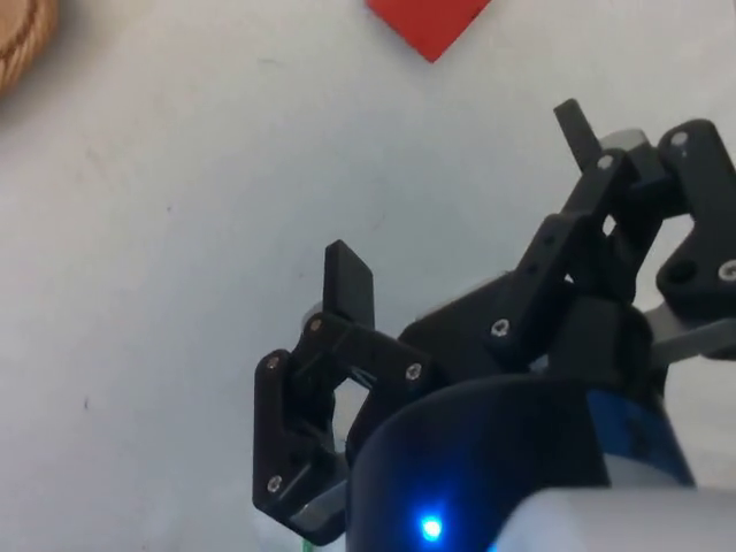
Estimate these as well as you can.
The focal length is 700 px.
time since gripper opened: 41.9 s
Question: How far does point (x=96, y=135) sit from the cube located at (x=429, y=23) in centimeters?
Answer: 22.3 centimetres

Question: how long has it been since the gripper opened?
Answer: it's been 41.9 s since the gripper opened.

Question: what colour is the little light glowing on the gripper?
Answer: the little light is blue.

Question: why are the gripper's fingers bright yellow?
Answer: they're not yellow, they're black.

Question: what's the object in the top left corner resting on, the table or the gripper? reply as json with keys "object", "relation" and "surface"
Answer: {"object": "round woven thing", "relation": "on", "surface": "table"}

